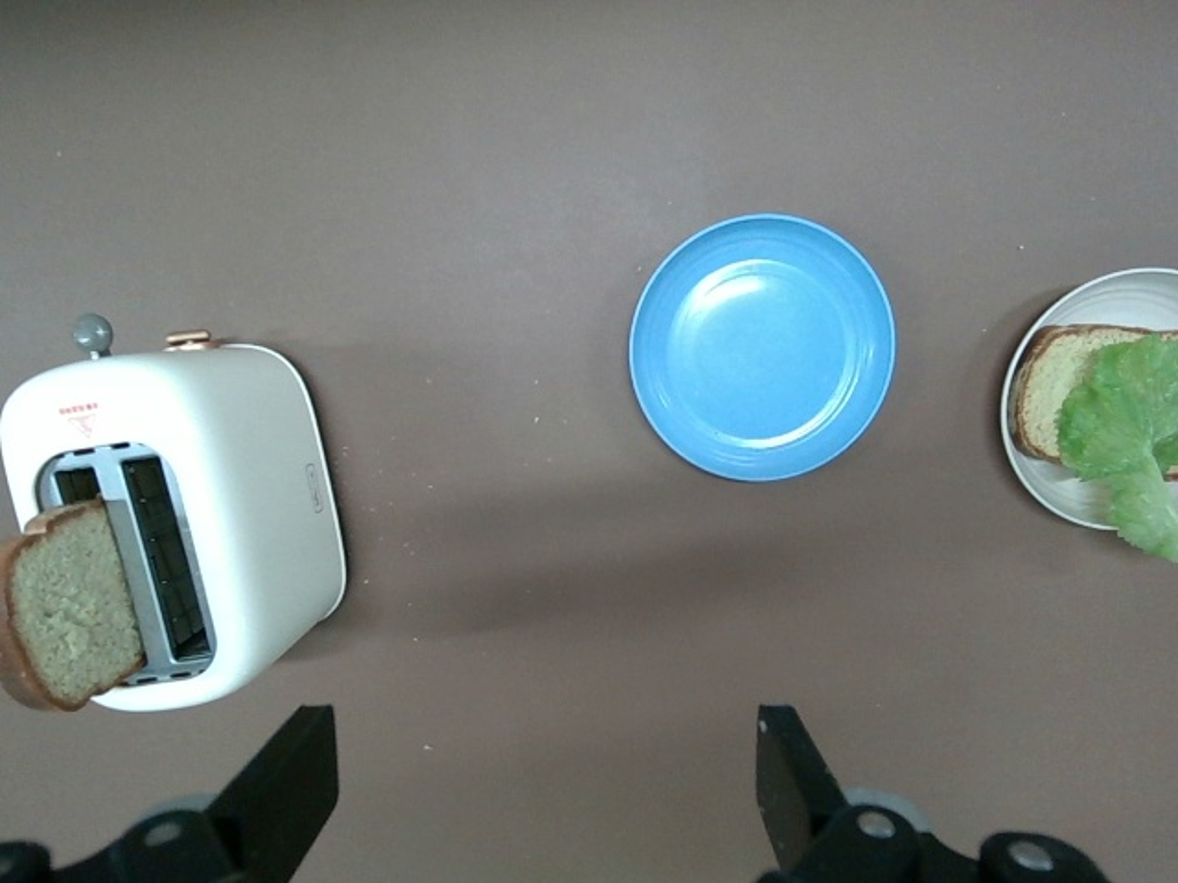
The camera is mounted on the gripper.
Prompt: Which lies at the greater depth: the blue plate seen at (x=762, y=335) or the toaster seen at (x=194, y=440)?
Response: blue plate

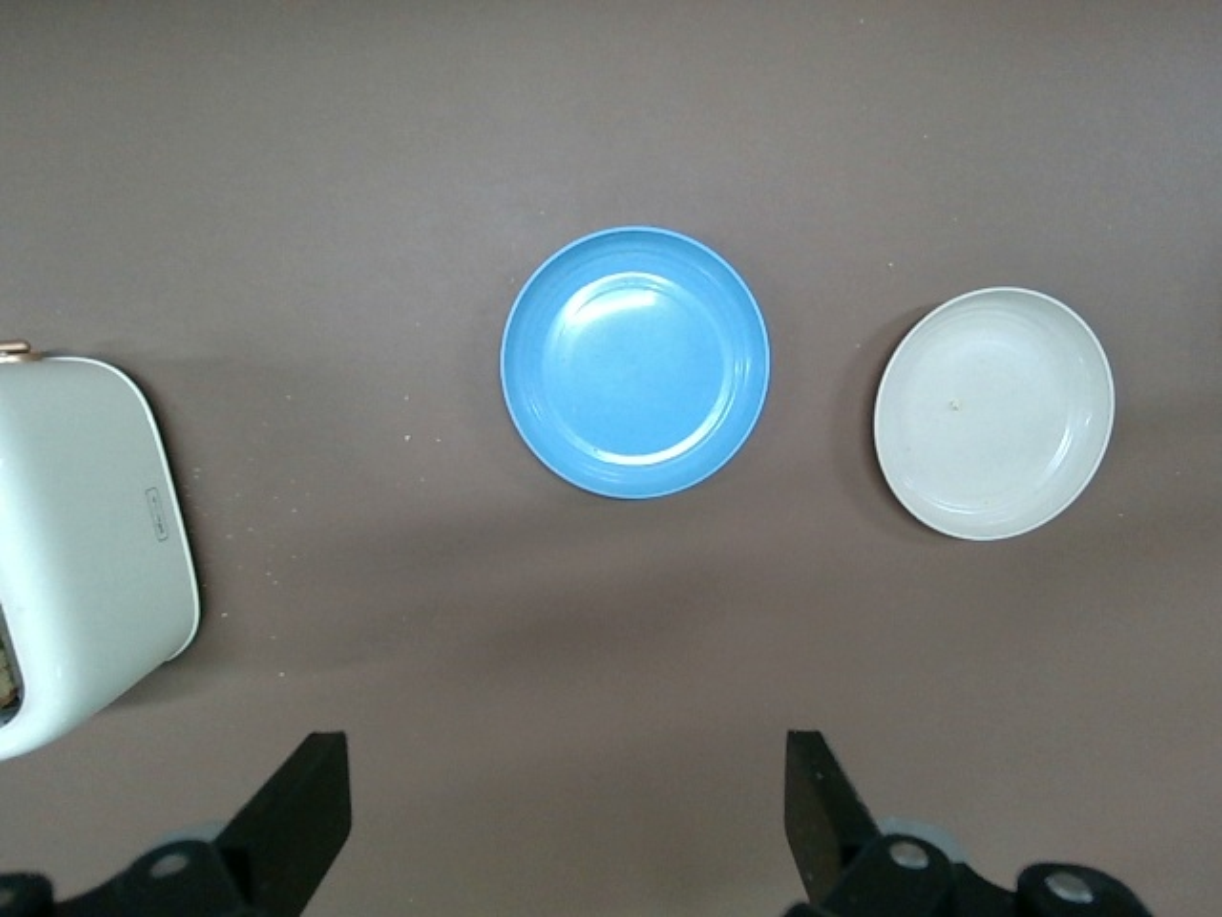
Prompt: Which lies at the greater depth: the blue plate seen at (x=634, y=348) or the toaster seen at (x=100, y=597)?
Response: blue plate

